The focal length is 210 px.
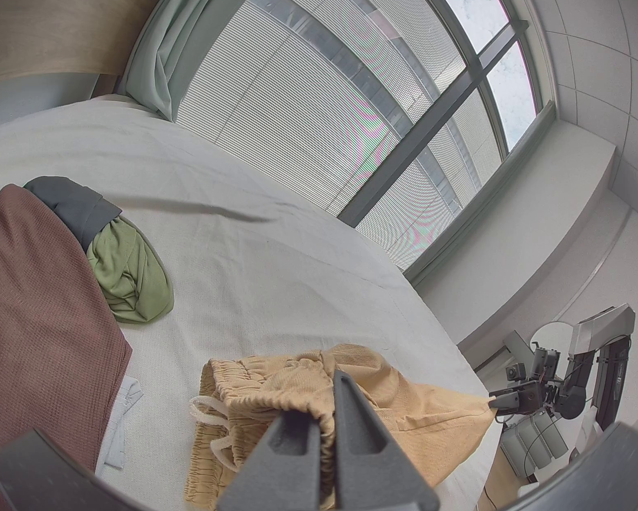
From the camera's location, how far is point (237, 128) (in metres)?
0.961

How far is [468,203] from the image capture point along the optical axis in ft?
5.707

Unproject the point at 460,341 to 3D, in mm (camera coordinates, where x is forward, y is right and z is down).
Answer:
(1612, 1294, 772)

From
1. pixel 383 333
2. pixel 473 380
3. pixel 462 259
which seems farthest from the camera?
pixel 462 259

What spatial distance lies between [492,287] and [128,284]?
2.248 meters

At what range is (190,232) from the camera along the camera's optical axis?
0.358 metres

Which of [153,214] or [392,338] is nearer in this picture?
[153,214]

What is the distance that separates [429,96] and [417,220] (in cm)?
100.0

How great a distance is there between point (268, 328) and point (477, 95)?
2.114 m

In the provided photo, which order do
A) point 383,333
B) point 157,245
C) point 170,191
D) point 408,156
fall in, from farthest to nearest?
point 408,156 > point 383,333 > point 170,191 > point 157,245

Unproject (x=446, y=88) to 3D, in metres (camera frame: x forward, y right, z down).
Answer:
(1.166, 0.933, -1.242)

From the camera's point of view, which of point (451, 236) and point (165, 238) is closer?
point (165, 238)

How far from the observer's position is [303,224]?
82.3cm

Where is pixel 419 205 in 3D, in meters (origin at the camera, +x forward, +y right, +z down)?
(1.639, 0.836, -0.421)

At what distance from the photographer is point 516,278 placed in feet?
4.651

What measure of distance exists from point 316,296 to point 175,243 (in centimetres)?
31.2

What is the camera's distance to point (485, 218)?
1748 millimetres

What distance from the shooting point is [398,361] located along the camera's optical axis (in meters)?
0.478

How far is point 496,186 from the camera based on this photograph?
5.322 feet

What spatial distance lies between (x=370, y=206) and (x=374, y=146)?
1.379 feet

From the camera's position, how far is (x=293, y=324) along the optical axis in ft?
1.181

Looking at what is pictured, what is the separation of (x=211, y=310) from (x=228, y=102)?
1.056 metres

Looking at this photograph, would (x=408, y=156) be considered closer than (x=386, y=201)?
Yes
